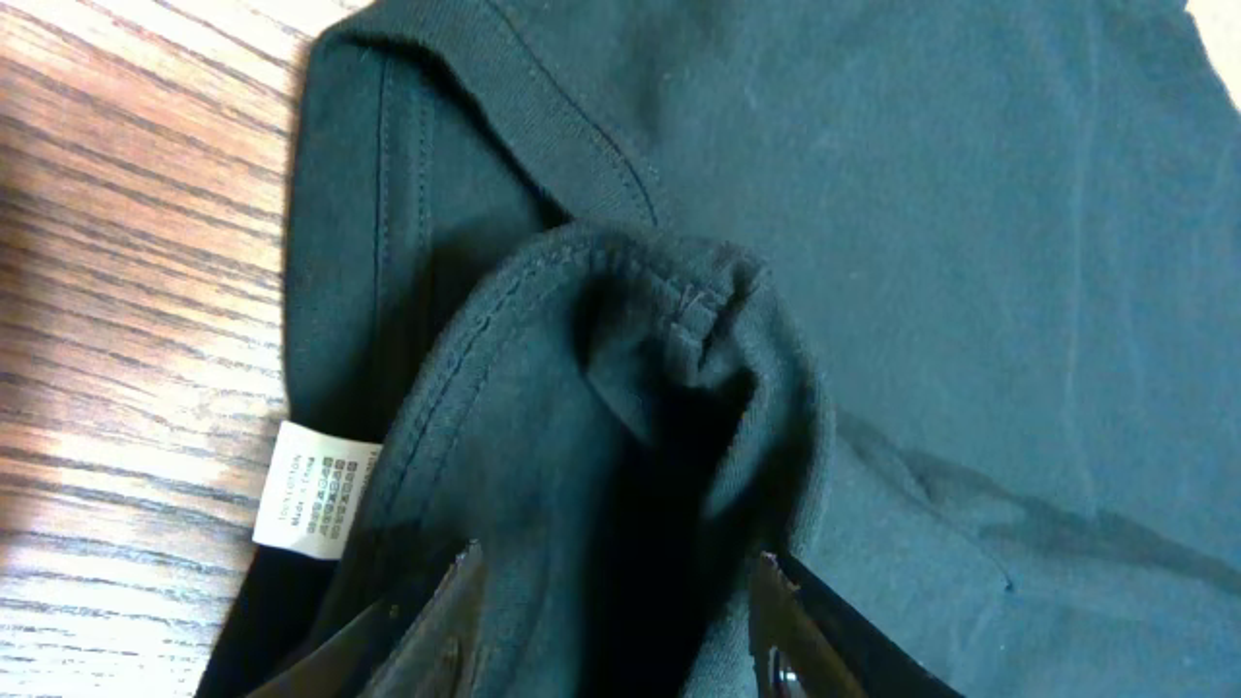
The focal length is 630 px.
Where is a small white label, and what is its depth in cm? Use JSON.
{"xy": [320, 464], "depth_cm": 13.0}
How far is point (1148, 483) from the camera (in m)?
0.268
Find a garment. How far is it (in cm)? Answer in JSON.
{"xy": [859, 342], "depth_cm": 19.3}
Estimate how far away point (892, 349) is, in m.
0.199
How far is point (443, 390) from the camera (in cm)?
10.1
